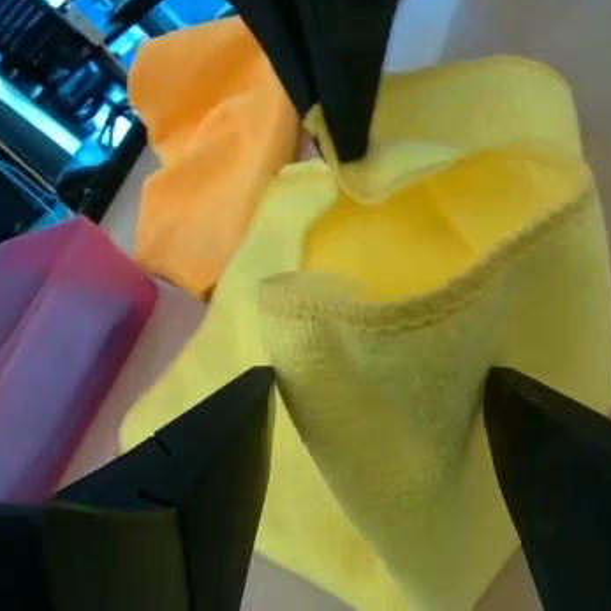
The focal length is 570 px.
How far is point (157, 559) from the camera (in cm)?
5.2
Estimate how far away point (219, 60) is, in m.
0.439
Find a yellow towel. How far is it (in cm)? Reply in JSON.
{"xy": [400, 314], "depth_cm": 8.9}
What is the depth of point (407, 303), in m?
0.089
